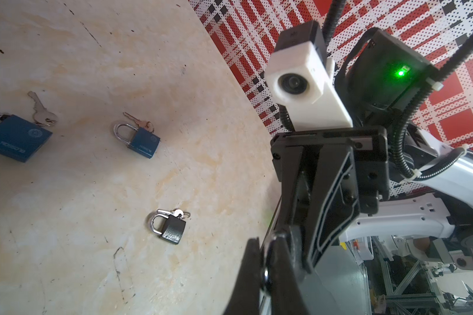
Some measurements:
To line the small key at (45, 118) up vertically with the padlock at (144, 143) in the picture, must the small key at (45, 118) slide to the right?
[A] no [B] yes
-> B
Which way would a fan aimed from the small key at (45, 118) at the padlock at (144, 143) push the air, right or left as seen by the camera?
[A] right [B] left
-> A
